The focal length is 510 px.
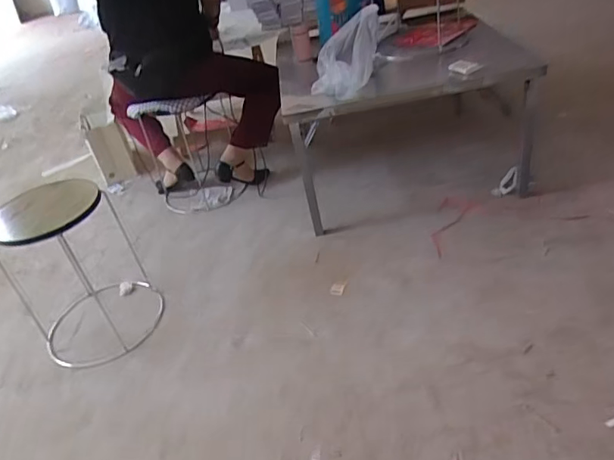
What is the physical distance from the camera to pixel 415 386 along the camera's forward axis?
44.09 inches

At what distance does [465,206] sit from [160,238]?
958mm

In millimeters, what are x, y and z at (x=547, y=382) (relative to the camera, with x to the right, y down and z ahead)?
(519, 329, 1099)

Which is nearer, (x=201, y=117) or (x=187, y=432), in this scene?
(x=187, y=432)

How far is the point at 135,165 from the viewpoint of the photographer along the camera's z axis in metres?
2.07

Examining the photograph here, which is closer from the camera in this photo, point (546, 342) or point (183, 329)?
point (546, 342)

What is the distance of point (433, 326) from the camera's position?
123.8 centimetres

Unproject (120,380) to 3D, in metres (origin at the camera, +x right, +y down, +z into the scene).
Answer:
(-0.461, 0.374, 1.292)

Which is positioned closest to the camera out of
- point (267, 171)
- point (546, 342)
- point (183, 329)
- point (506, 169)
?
point (546, 342)

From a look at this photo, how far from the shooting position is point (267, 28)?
1.86m

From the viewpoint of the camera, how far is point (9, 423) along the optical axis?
124.4 centimetres

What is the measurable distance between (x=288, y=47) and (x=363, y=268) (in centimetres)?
93.5

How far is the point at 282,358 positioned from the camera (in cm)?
127.1

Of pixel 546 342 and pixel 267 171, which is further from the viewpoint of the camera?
pixel 267 171

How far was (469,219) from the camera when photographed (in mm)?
1575

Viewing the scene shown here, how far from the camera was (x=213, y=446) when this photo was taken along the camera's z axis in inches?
44.79

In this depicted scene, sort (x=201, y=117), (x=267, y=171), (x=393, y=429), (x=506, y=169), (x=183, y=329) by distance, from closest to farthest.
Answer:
(x=393, y=429), (x=183, y=329), (x=506, y=169), (x=267, y=171), (x=201, y=117)

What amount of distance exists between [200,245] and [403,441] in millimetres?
859

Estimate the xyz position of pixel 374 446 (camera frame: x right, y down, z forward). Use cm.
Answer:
(13.7, 44.0, 104.8)

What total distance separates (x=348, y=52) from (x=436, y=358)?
2.763 ft

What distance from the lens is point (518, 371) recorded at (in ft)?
3.67

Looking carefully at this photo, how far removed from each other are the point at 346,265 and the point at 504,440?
0.62m

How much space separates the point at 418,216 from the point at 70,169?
1.51 meters
